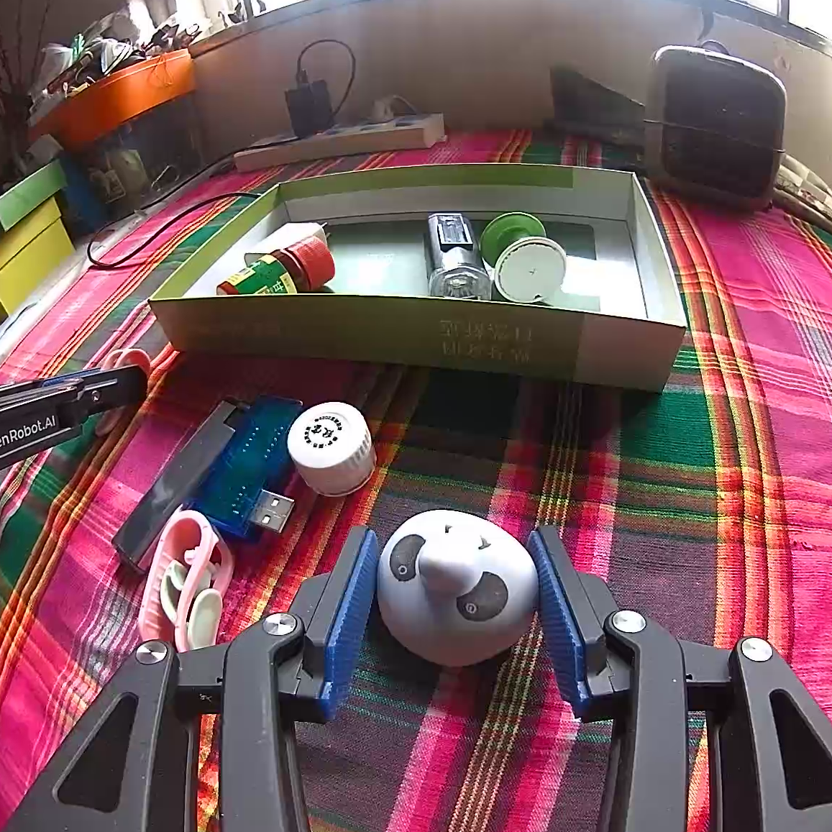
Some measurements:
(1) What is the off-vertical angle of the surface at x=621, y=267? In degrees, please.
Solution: 87
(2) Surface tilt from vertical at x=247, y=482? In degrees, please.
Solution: 88
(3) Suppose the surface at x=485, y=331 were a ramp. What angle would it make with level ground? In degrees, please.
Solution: 88
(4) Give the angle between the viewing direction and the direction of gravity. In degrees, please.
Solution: 41
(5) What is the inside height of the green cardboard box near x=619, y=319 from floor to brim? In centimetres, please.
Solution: 3.3
